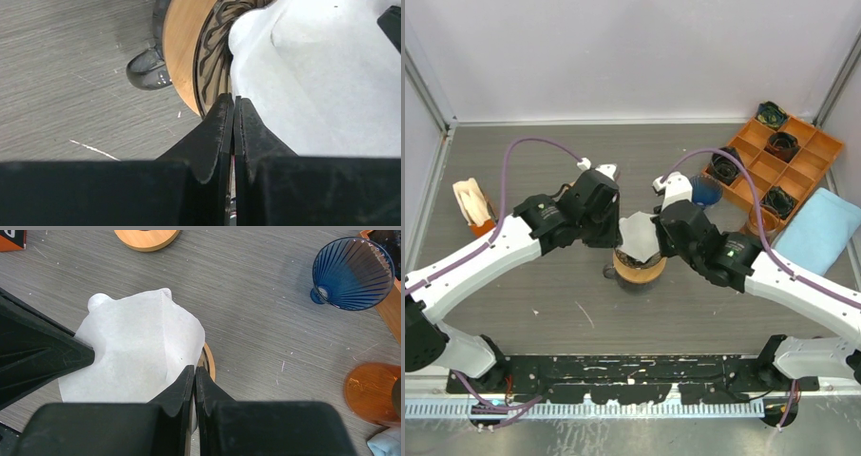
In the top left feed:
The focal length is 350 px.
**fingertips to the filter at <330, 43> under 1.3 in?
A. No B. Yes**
A

